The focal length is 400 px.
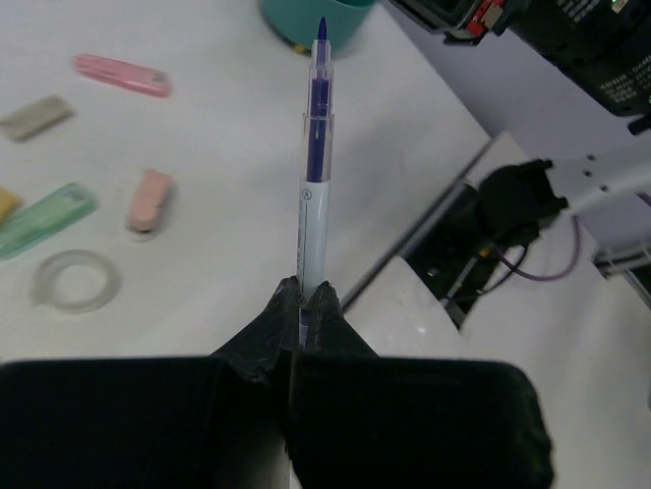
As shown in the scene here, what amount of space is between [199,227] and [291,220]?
3.93 inches

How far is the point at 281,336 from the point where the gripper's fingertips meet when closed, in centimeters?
5.8

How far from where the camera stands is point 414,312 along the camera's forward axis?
0.469 meters

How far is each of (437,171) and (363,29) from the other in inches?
10.30

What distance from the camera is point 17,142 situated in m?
0.334

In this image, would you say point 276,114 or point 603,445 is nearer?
point 276,114

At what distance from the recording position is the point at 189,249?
0.374 meters

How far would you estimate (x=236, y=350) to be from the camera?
83 millimetres

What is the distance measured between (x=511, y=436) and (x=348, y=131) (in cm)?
52.9

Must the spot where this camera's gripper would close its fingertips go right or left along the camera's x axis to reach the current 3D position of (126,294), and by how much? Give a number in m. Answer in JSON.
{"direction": "left", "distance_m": 0.161}

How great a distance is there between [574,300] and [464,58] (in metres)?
0.443

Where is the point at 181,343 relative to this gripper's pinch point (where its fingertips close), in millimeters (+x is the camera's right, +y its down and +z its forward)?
(-117, 65, 191)

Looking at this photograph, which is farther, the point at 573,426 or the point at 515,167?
the point at 573,426

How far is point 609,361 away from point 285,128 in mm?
615

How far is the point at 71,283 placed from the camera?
12.49 inches

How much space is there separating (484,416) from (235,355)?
0.058m

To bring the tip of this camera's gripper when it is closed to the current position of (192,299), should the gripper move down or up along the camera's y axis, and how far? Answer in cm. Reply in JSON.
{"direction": "down", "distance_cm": 2.9}

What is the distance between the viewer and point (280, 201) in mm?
441

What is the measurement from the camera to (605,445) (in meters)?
0.554

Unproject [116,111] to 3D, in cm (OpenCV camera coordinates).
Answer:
(-20.5, -13.3, 38.8)

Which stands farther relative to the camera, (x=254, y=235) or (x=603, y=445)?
(x=603, y=445)

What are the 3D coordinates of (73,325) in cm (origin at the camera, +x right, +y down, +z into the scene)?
(-19.6, 6.0, 30.8)

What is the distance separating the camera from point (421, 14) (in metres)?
0.195

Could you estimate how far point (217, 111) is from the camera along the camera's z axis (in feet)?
1.455

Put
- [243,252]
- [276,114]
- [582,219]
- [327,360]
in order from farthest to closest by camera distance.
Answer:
[582,219] > [276,114] > [243,252] > [327,360]

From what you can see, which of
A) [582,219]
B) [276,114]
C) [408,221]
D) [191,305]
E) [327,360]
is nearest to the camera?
[327,360]

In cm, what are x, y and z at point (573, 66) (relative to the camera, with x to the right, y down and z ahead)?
(13.5, -9.9, 21.5)
